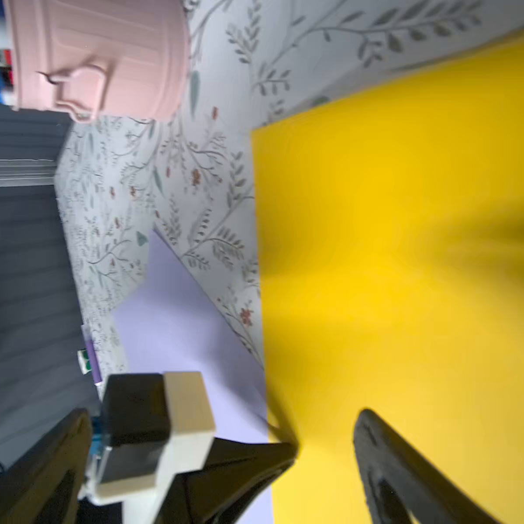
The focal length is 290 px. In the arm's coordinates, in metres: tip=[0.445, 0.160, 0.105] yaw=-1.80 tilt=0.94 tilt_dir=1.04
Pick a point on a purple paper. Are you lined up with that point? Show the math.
Purple paper: pixel (172, 328)
Where the gripper would land, going straight down: (369, 339)
Offset right in the image ≈ -0.215 m
Offset up in the image ≈ -0.076 m, after correcting for the viewing angle (in raw pixels, the point is above the landing spot)
Image right, in the arm's axes = (cos(yaw), sin(yaw)) = (cos(-1.80), sin(-1.80)) = (-0.227, -0.974)
Image up, in the arm's axes = (-sin(yaw), cos(yaw)) = (0.974, -0.227)
Move = offset right × image right + offset up × image up = -0.215 × (-0.227, -0.974) + (-0.076) × (0.974, -0.227) = (-0.025, 0.227) m
Goal = tip + move = (0.445, 0.160) + (-0.025, 0.227) = (0.420, 0.387) m
Length of the move = √((-0.025)² + 0.227²) = 0.228 m
Lined up (within 0.02 m)? 0.228 ≥ 0.02, so no
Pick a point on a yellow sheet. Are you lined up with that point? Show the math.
Yellow sheet: pixel (457, 197)
Where the gripper would land, going straight down: (369, 339)
Offset right in the image ≈ 0.028 m
Offset up in the image ≈ 0.066 m
Image right, in the arm's axes = (cos(yaw), sin(yaw)) = (cos(-1.80), sin(-1.80)) = (-0.227, -0.974)
Image up, in the arm's axes = (-sin(yaw), cos(yaw)) = (0.974, -0.227)
Move = offset right × image right + offset up × image up = 0.028 × (-0.227, -0.974) + 0.066 × (0.974, -0.227) = (0.058, -0.042) m
Goal = tip + move = (0.445, 0.160) + (0.058, -0.042) = (0.503, 0.118) m
Length of the move = √(0.058² + (-0.042)²) = 0.072 m
Lined up (within 0.02 m)? 0.072 ≥ 0.02, so no
